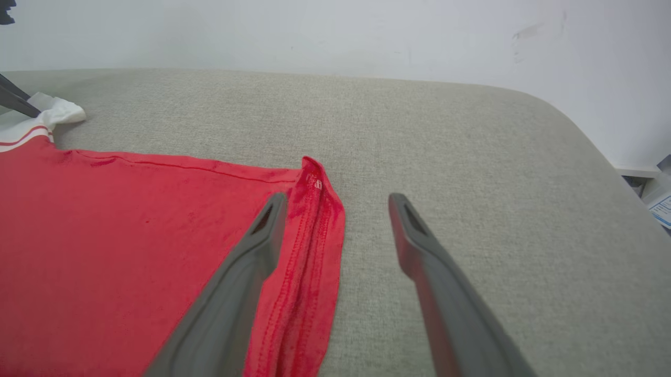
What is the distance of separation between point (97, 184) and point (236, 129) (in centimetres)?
12.2

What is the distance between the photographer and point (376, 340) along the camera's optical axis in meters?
0.14

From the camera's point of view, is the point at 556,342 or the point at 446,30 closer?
the point at 556,342

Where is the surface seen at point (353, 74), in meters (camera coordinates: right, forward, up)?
(0.041, 0.540, 0.233)

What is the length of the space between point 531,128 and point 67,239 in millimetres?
432

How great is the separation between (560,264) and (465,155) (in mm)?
111

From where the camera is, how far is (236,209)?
188 mm

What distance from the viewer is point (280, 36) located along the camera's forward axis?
50.0 cm

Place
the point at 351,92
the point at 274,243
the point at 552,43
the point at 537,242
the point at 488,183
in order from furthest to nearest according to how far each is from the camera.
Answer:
the point at 552,43, the point at 351,92, the point at 488,183, the point at 537,242, the point at 274,243

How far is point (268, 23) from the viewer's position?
48.6 cm

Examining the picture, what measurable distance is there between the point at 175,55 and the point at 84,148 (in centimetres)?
41.4

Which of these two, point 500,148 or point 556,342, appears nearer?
point 556,342

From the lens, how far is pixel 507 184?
8.55 inches

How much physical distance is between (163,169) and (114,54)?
574mm

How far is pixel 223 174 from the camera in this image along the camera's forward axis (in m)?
0.21

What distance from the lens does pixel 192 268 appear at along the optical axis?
16.0 cm

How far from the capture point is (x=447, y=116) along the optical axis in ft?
0.93

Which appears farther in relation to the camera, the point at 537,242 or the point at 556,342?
the point at 537,242

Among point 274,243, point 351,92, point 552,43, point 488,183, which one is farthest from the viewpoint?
point 552,43

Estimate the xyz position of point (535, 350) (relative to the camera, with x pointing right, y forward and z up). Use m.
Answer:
(0.114, 0.138, -0.095)

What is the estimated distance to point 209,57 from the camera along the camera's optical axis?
1.788 feet

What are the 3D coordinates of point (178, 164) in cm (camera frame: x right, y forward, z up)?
(-13.2, 21.6, 1.7)

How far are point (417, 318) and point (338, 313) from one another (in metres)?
0.05
